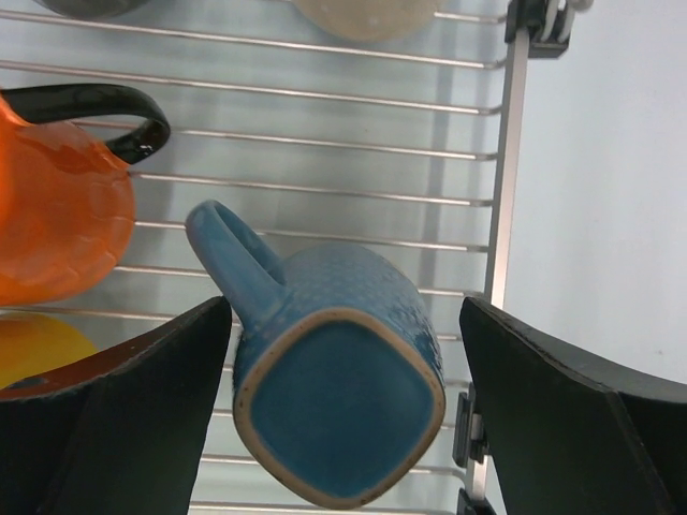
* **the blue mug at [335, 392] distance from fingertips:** 46 mm
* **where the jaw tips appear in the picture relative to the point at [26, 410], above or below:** above
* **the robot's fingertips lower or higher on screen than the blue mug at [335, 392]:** higher
